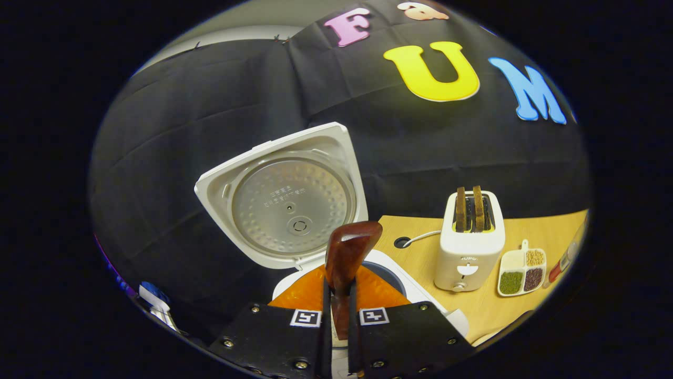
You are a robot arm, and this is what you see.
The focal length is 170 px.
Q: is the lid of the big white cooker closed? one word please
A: no
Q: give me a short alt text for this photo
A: robot gripper facing an open rice cooker and a toaster
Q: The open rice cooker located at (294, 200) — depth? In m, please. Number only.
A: 0.226
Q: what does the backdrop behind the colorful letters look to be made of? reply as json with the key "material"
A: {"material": "fabric"}
